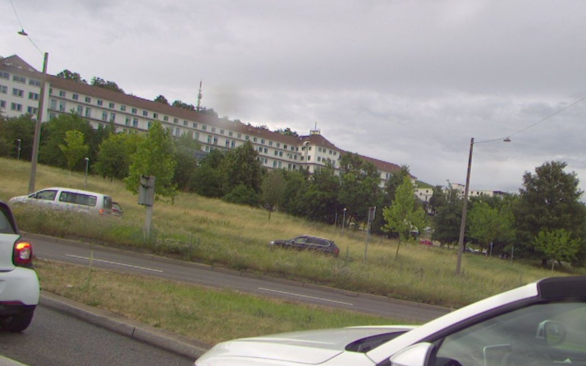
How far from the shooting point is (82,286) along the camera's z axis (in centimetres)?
1041

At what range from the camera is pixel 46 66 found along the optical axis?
45.5 metres

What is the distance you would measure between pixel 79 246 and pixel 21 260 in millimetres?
16276

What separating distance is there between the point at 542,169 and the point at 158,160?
53.4 metres

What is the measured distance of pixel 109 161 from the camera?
80494 millimetres

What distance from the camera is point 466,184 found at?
41.8 meters

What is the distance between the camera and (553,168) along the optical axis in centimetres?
7287

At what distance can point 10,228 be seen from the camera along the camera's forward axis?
21.8ft

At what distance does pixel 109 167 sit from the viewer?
80.7 metres

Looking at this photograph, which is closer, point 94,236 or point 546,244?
point 94,236

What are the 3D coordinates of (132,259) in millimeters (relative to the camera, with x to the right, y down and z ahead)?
(-5551, 2679, 20833)

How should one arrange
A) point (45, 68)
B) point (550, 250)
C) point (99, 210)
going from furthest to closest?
point (550, 250) > point (45, 68) > point (99, 210)

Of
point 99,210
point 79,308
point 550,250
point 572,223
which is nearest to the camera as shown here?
point 79,308

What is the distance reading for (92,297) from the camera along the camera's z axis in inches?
373

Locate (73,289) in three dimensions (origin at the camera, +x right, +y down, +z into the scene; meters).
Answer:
(-3.71, 1.80, 10.23)

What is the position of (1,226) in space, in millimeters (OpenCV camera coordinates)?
(-3182, 505, 6841)

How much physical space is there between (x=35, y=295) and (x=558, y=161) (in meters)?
77.5

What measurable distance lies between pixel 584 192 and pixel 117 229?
6696cm

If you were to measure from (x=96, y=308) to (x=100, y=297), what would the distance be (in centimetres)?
118

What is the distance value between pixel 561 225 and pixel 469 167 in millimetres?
37178

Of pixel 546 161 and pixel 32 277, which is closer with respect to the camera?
pixel 32 277

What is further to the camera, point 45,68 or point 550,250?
point 550,250

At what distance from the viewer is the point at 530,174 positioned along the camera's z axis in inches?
2895
